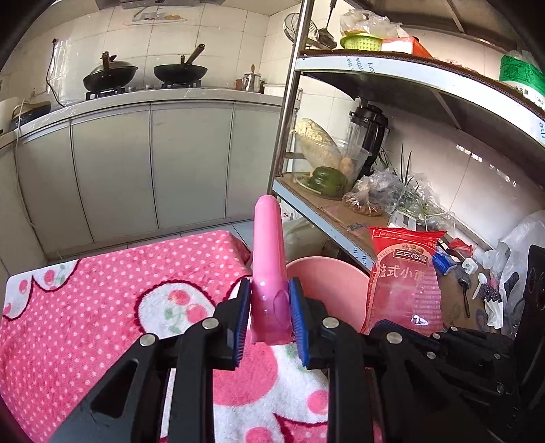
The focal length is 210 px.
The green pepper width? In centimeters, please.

It measures about 9.8 cm.

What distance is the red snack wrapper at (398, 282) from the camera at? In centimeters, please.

Close to 13.5 cm.

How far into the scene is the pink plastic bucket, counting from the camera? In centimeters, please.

Looks like 46.0 cm.

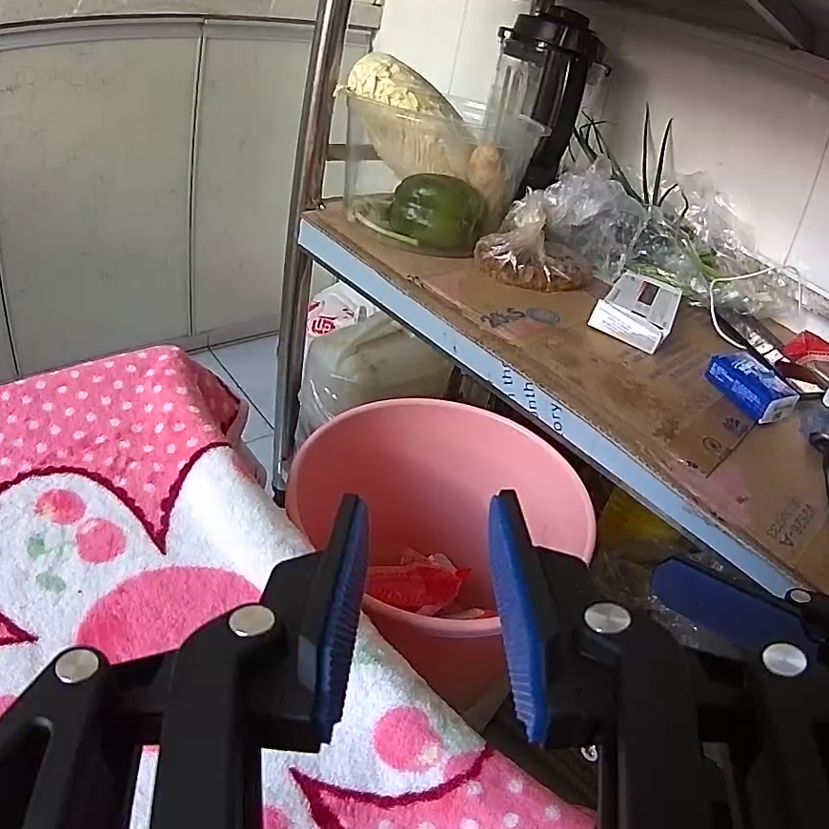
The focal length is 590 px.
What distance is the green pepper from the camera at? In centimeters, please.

Close to 60.1 cm.

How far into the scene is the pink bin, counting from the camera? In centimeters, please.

Looks like 52.0 cm.

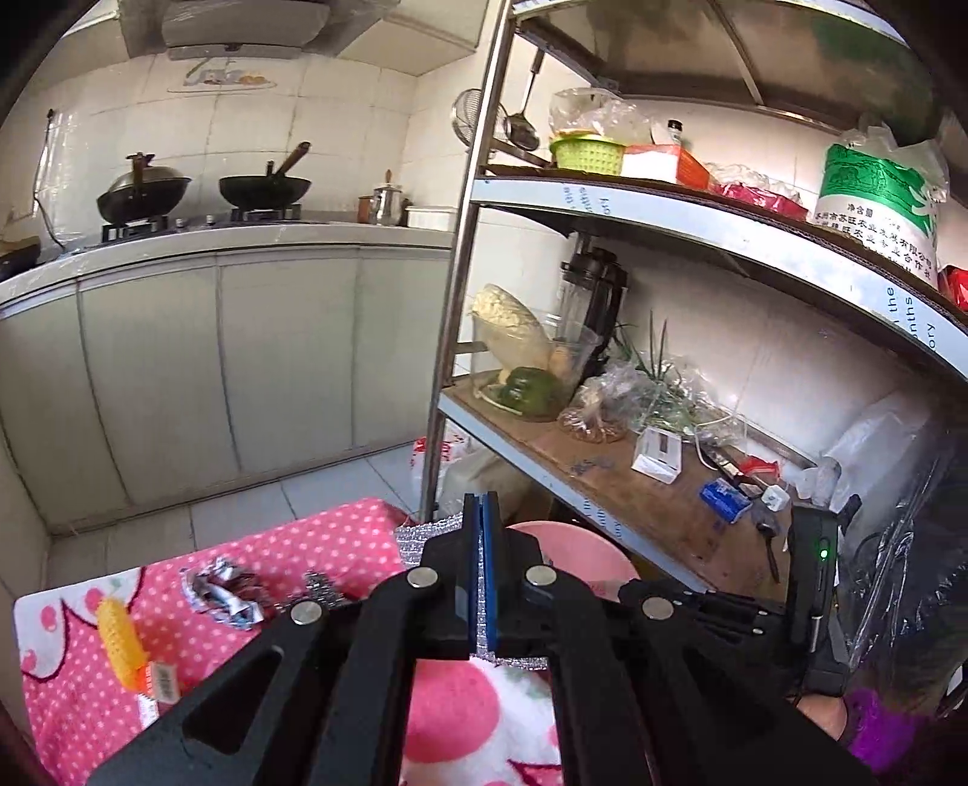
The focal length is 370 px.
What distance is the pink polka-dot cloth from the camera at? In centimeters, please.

Close to 22.0 cm.

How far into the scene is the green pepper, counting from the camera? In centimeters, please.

Looks like 61.3 cm.

